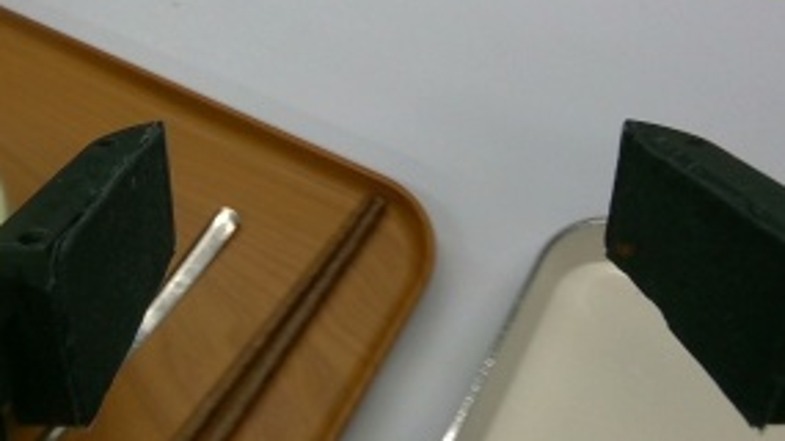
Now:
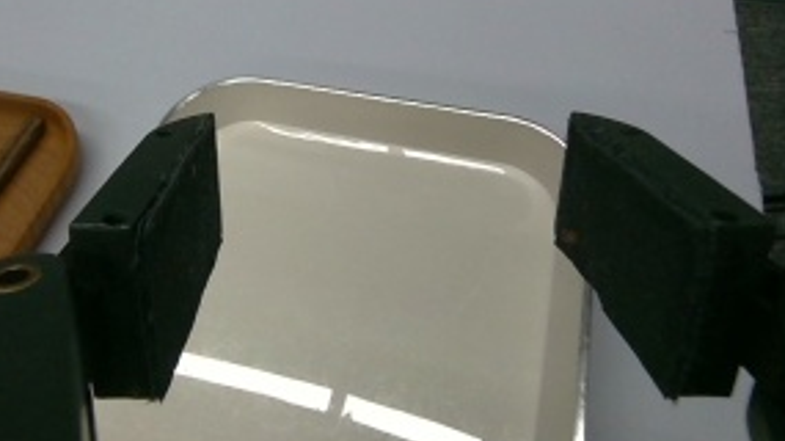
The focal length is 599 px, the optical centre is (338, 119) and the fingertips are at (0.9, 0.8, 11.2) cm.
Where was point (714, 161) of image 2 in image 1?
out of view
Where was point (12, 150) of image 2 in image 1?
[356, 228]
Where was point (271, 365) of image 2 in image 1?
out of view
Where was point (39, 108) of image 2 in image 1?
[385, 189]
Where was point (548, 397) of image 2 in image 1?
out of view
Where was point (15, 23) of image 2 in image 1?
[337, 74]
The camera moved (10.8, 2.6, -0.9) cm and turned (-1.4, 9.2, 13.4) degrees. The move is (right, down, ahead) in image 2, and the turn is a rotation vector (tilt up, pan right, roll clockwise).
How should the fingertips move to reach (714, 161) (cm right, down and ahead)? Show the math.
Match in image 1: out of view, so can't triangulate
Depth ≈ 20.0 cm
Right of the camera = (x - centre x) × depth / focal length = (714 - 338) × 20.0 / 599 = 12.6 cm
Down from the camera = (y - centre y) × depth / focal length = (161 - 119) × 20.0 / 599 = 1.4 cm
Offset = (right, down, depth) - fingertips = (12.6, 1.4, 20.0) - (0.9, 0.8, 11.2) = (11.7, 0.6, 8.8) cm
If I closed now, would that point be between the fingertips? no
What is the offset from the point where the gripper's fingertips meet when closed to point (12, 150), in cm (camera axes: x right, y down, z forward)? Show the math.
Match in image 1: (356, 228)
Lens distortion: small
Without the rotation = (356, 228) rotated by (1.4, -9.2, -13.4) degrees = (284, 218)
Parallax in x = 284 - 12 = 272 px
Pixels from centre = 284 - 338 = -54 px
Depth = (focal length × move right - pixels from centre × move ahead) / parallax = (599 × 10.8 - (-54) × (-0.9)) / 272 = (6469.2 - 48.6) / 272 = 6420.6 / 272 = 23.6 cm
Right of the camera ≈ -13.0 cm
Down from the camera ≈ 1.2 cm
Offset = (right, down, depth) - fingertips = (-13.0, 1.2, 23.6) - (0.9, 0.8, 11.2) = (-13.9, 0.4, 12.4) cm
If I closed now, would that point be between the fingertips? no
